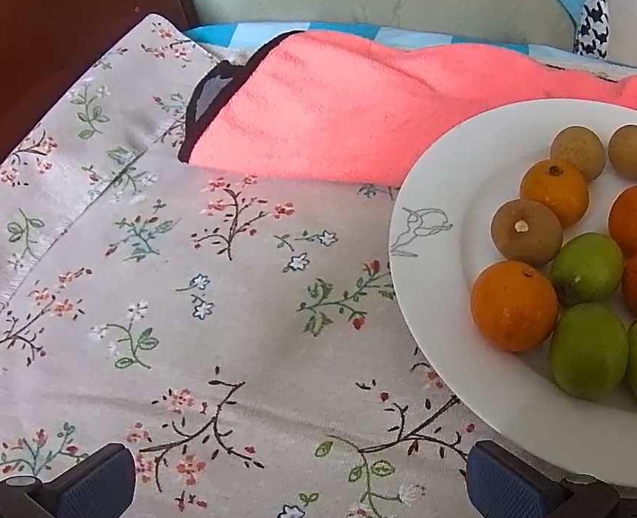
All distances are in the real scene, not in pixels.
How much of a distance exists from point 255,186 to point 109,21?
7.64 inches

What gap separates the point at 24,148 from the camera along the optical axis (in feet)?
0.966

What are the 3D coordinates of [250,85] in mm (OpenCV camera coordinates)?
(-36, -94, 287)

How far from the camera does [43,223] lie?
11.61 inches

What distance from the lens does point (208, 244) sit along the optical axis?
0.865 feet

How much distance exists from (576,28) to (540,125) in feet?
0.531

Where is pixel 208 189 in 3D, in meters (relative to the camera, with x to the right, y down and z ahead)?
(-0.059, -0.038, 0.293)

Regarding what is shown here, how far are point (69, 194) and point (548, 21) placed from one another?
13.36 inches

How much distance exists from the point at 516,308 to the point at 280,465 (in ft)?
0.333

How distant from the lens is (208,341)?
0.751 ft

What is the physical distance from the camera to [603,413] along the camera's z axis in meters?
0.173

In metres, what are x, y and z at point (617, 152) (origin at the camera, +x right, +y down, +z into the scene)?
(0.144, -0.055, 0.237)

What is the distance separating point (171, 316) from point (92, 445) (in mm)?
67

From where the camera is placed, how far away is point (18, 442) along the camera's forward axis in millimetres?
211

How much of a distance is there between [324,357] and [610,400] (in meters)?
0.112

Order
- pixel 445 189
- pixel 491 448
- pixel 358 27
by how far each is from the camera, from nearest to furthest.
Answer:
pixel 491 448, pixel 445 189, pixel 358 27

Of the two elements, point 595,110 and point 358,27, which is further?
point 358,27

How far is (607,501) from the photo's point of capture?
0.268ft

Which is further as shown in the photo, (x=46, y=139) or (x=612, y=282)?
(x=46, y=139)

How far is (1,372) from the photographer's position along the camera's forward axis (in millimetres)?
239

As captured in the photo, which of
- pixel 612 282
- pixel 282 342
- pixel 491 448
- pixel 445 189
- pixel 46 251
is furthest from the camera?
pixel 46 251

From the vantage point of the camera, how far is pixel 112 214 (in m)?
0.297

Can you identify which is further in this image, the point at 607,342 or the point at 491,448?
the point at 607,342
